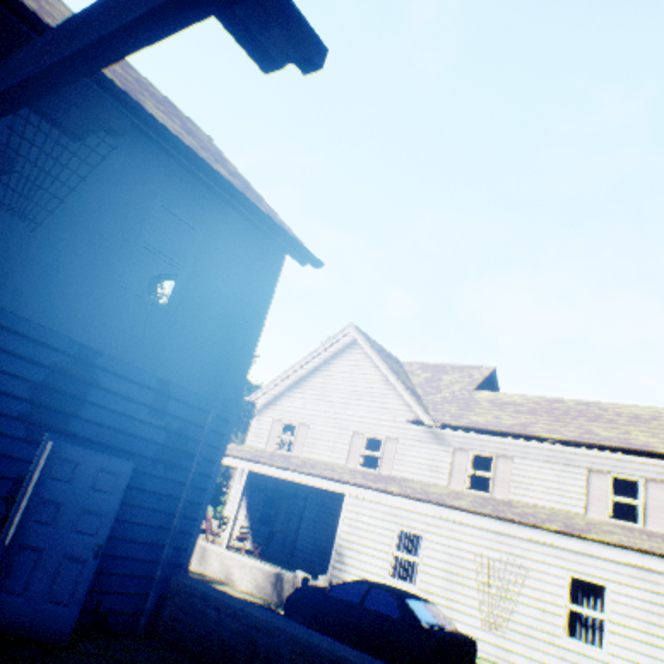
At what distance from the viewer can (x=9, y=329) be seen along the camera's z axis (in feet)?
22.3

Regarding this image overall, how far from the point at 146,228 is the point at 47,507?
4.07 meters

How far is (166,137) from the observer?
808 centimetres

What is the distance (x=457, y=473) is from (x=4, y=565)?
1844 centimetres

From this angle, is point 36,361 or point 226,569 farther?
point 226,569

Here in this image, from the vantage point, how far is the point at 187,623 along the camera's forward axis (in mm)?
8567

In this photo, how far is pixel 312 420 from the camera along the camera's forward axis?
91.1 ft

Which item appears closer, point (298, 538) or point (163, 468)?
point (163, 468)

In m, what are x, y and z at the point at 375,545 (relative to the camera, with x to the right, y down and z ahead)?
(1.34, 6.64, 18.21)

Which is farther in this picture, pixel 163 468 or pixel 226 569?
pixel 226 569

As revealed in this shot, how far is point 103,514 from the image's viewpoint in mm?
7431

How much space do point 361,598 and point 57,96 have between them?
45.9ft

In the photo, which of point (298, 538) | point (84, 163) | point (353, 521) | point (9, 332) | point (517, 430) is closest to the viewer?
point (9, 332)

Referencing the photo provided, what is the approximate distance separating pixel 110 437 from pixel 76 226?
120 inches

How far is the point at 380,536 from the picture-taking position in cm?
1824

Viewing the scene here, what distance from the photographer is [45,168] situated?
702 cm

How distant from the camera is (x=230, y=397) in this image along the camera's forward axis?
9897 millimetres

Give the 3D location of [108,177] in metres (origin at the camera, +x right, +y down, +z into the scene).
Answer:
(-3.29, -2.29, 7.75)

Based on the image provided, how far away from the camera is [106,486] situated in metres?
7.50

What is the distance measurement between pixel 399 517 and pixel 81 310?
13434mm

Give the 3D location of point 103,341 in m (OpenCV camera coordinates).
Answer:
(-3.30, 0.11, 7.85)

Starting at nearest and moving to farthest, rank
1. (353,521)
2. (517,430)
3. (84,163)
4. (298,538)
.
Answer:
(84,163)
(353,521)
(517,430)
(298,538)

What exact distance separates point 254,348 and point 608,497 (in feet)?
50.1
